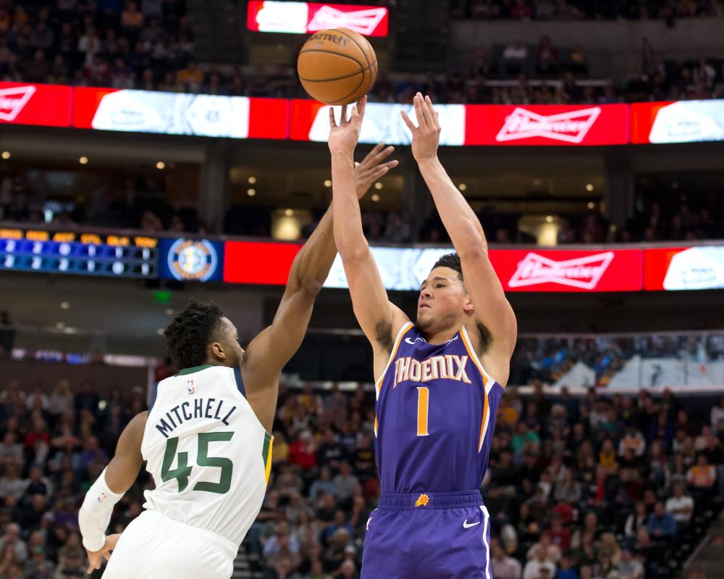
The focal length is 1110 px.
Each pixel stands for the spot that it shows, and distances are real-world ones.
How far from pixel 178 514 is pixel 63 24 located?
1069 inches

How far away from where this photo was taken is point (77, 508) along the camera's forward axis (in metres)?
17.2

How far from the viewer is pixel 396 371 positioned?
4.82 m

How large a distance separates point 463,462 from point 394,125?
2245 cm

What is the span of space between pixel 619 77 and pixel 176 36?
12075 mm

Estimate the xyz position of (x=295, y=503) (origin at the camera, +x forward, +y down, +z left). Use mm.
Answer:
(16922, 3273, 1023)

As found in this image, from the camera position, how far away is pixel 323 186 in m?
32.5

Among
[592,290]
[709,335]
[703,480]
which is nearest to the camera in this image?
[703,480]

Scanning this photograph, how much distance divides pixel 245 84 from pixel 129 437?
2334 cm

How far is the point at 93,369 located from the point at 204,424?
18.9 m

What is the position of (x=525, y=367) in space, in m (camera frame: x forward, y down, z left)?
(22.02, 1.54, -3.26)

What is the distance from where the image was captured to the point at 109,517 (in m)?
5.23

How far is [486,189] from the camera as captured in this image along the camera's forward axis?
3216cm

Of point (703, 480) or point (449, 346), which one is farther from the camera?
point (703, 480)

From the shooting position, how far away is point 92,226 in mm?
26219

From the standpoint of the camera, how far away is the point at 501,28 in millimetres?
31125

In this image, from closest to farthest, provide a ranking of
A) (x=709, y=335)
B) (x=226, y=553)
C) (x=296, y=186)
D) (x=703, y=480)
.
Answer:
1. (x=226, y=553)
2. (x=703, y=480)
3. (x=709, y=335)
4. (x=296, y=186)

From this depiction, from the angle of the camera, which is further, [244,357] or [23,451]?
[23,451]

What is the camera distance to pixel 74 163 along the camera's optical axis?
30.9m

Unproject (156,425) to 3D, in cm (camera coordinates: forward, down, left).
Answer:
(489, 60, 91)

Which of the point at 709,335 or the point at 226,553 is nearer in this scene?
the point at 226,553

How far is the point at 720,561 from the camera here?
16859mm

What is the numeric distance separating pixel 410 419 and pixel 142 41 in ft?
87.8
